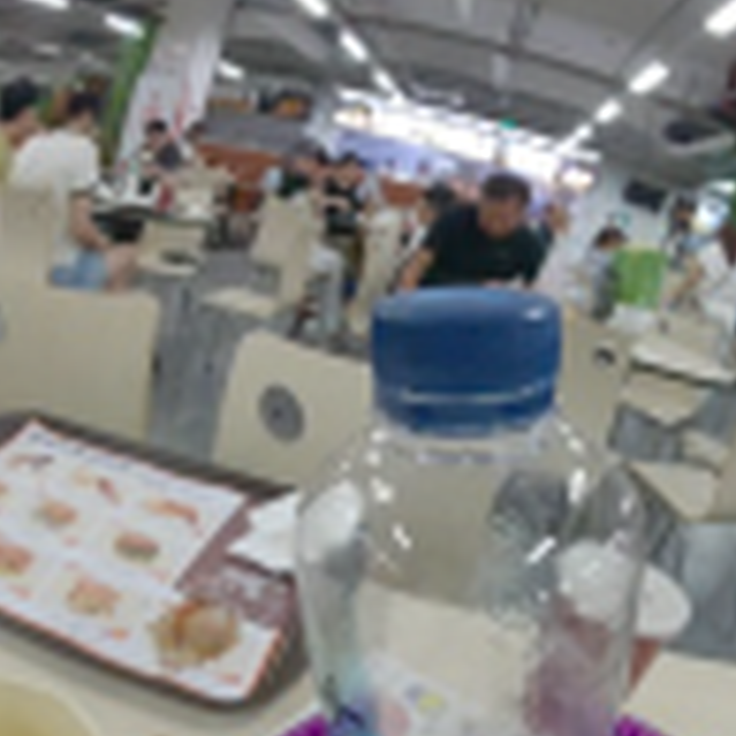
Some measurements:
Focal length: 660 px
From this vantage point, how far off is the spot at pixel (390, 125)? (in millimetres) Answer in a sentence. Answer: The estimated depth of the spot at pixel (390, 125) from the camera is 7281 millimetres.
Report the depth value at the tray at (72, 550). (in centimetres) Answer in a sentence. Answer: The tray at (72, 550) sits 47.9 centimetres from the camera.
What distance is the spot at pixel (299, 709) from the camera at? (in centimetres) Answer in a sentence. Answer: From the viewpoint of this photo, the spot at pixel (299, 709) is 38.4 centimetres away.
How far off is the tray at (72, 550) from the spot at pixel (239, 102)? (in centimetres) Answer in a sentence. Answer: The estimated distance from the tray at (72, 550) to the spot at pixel (239, 102) is 765.1 centimetres.
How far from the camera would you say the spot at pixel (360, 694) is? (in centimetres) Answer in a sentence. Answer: Seen from the camera, the spot at pixel (360, 694) lies at a depth of 8.7 centimetres.
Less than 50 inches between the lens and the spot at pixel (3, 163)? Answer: No
